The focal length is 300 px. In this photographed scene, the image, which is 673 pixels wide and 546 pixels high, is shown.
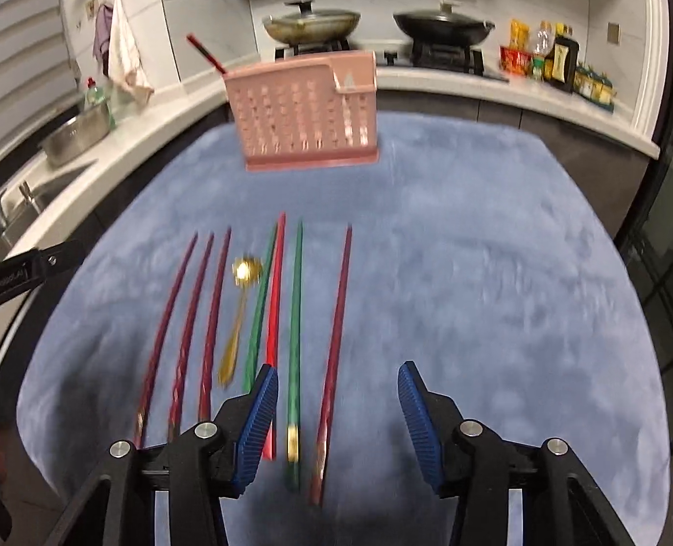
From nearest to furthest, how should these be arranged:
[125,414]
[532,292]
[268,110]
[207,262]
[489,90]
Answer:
1. [125,414]
2. [532,292]
3. [207,262]
4. [268,110]
5. [489,90]

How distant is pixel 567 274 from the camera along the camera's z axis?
0.233 meters

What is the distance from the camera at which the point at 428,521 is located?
12.4 cm

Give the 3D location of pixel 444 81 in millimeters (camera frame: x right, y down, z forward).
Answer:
(254, -464, 589)

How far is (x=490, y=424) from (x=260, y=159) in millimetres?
397

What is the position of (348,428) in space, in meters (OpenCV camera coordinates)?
(0.007, 0.096, 0.170)

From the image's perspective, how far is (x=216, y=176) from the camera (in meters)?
0.410

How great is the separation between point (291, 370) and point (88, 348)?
226mm

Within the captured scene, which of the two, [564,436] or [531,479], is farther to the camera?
[564,436]

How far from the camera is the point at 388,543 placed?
0.118m

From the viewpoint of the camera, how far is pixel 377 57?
76.5 centimetres

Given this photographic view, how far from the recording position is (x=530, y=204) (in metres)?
0.307

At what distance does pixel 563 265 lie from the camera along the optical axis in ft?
0.788

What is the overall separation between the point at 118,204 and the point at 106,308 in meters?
0.297

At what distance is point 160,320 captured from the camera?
0.242 metres

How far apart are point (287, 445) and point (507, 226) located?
288mm

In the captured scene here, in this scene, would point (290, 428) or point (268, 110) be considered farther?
point (268, 110)

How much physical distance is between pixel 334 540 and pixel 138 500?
0.130 metres

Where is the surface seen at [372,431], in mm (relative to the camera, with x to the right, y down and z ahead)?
(22, 97, 167)

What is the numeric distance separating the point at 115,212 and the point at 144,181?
9.4cm

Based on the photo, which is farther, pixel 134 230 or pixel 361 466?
pixel 134 230

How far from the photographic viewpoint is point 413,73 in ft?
2.013

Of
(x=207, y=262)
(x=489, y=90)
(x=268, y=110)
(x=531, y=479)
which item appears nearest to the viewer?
(x=531, y=479)
